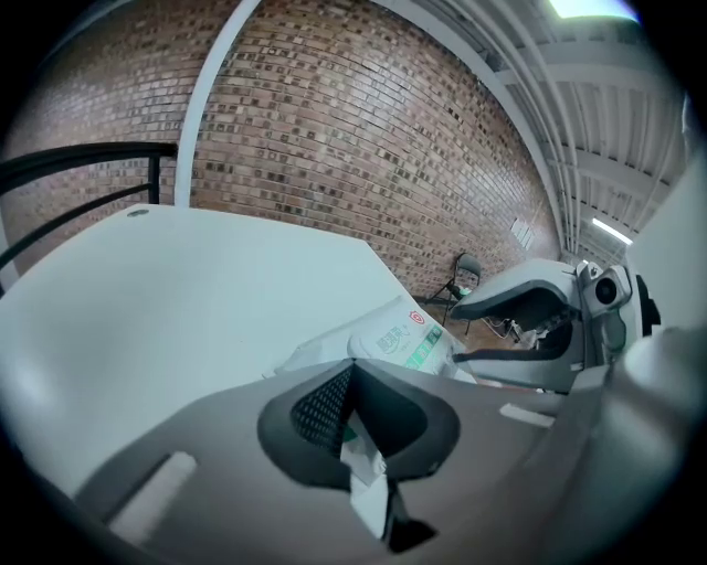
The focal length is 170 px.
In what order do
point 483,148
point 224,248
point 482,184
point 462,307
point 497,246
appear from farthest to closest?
point 497,246 > point 482,184 > point 483,148 > point 224,248 > point 462,307

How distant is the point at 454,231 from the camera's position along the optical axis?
5.002 feet

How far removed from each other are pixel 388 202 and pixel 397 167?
26.8 cm

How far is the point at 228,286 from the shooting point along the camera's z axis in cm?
21.0

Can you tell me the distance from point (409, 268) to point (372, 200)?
2.608 ft

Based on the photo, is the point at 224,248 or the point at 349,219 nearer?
the point at 224,248

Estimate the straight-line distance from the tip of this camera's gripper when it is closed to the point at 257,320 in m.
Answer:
0.149

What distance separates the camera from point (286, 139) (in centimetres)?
77.8

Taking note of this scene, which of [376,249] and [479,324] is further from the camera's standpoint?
[479,324]

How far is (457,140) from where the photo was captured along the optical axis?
1.001 m

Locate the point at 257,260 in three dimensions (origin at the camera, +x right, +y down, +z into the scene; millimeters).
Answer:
(-178, -34, 285)

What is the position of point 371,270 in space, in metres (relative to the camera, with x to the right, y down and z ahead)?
(0.044, -0.021, 0.409)

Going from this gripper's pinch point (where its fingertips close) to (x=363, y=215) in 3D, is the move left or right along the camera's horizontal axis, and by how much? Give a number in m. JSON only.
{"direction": "right", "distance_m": 0.067}

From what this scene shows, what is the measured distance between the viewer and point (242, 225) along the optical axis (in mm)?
375

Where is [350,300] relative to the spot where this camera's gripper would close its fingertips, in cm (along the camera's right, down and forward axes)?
(-1.4, -1.6, 17.7)

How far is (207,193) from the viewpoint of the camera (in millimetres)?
789

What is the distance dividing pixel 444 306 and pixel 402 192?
1661 mm

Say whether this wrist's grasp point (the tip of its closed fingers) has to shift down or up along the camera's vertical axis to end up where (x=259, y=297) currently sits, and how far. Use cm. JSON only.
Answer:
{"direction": "up", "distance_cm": 2.7}

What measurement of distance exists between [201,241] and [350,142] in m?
1.048

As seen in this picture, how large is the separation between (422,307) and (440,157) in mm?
1567

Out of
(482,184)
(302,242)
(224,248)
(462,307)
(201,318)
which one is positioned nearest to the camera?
(462,307)

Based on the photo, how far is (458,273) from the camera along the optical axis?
1.920 m

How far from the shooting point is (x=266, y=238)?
360 mm

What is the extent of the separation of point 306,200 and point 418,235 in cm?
99.1

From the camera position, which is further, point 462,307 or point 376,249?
point 376,249

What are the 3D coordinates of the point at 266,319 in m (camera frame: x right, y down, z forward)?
(-0.111, 0.051, 0.195)

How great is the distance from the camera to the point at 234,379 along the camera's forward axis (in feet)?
0.405
